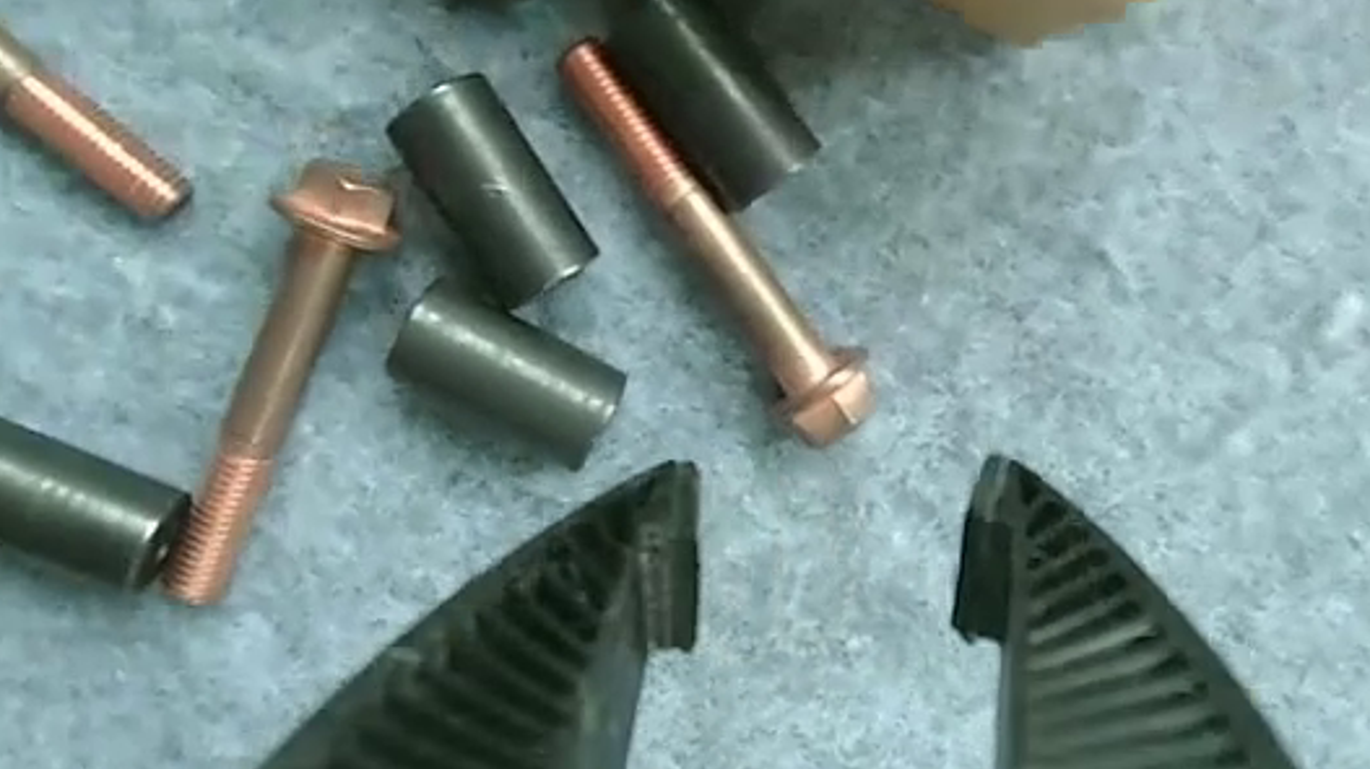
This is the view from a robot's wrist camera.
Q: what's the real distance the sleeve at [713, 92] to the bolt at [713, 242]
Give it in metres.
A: Roughly 0.024m.
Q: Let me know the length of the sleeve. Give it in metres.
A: Roughly 0.034m.
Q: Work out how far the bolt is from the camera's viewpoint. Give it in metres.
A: Roughly 0.187m.
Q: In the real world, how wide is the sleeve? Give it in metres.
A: Roughly 0.018m.
